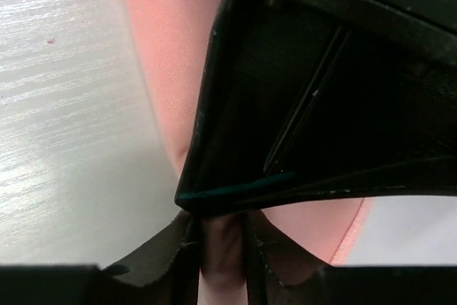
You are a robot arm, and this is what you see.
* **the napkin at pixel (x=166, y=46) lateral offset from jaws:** left by 1.9 cm
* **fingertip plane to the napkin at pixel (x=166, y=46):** 3.1 cm
